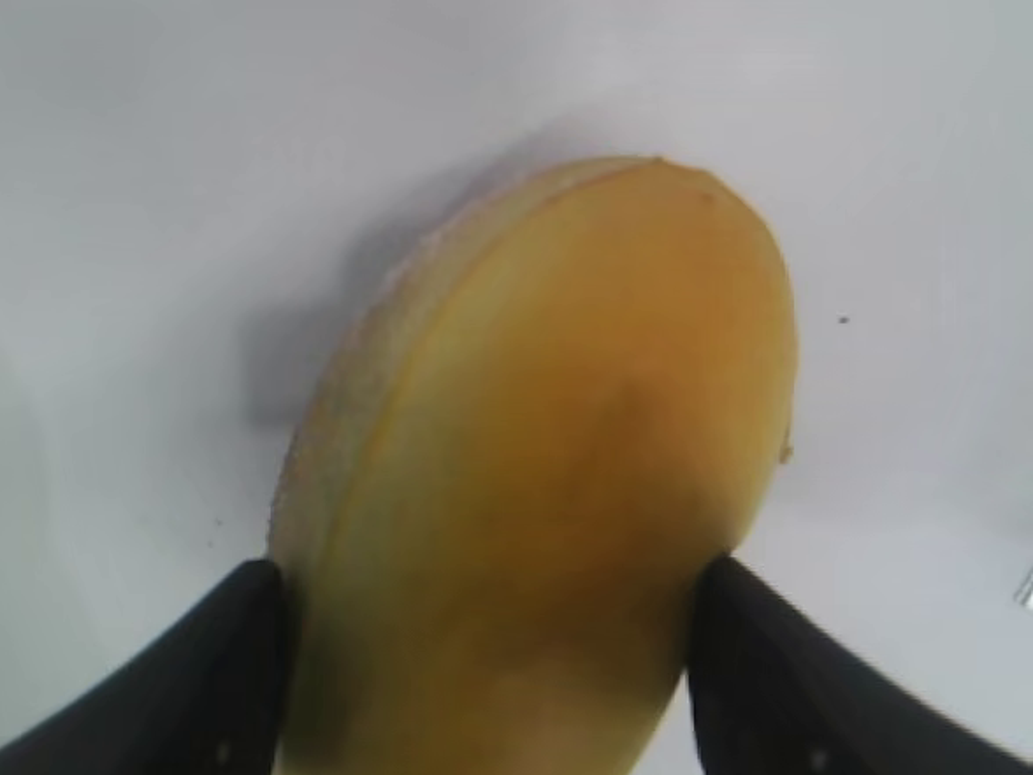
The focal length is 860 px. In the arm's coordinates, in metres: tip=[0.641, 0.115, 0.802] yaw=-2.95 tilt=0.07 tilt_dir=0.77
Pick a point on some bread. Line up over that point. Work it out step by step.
Bread: at (561, 475)
Spot straight below the gripper: (488, 621)
Error right in the image ≈ 0.009 m
Error up in the image ≈ 0.029 m
Image right, in the arm's axes = (cos(yaw), sin(yaw)) = (cos(-2.95), sin(-2.95)) = (-0.982, -0.190)
Image up, in the arm's axes = (-sin(yaw), cos(yaw)) = (0.190, -0.982)
Move = error right · image right + error up · image up = 0.009 · (-0.982, -0.190) + 0.029 · (0.190, -0.982) = (-0.003, -0.030) m
Goal = tip + move = (0.641, 0.115) + (-0.003, -0.030) = (0.638, 0.085) m
Distance to move = √((-0.003)² + (-0.030)²) = 0.030 m
Lined up to begin with (within 0.02 m)? 0.030 ≥ 0.02, so no
